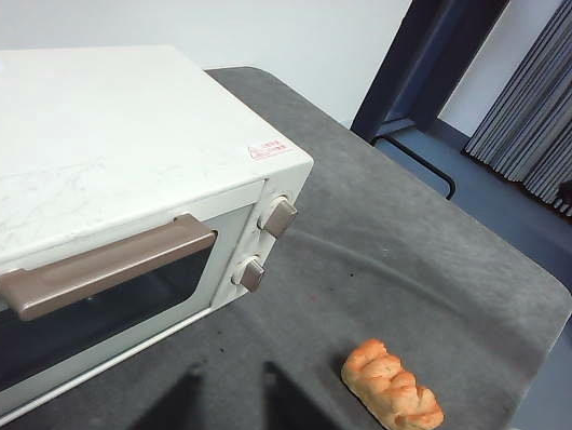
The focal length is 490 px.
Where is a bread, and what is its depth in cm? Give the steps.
Position in the image: (405, 407)
Edges: (371, 412), (411, 372)
Size in pixels = sqrt((411 - 371)^2 + (412 - 372)^2) = 57 px
Real size ≈ 5.6 cm
Depth = focal length * real size / size in pixels = 490 * 5.6 / 57 = 48.1 cm
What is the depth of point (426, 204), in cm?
89.2
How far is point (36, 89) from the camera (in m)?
0.36
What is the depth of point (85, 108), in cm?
36.4
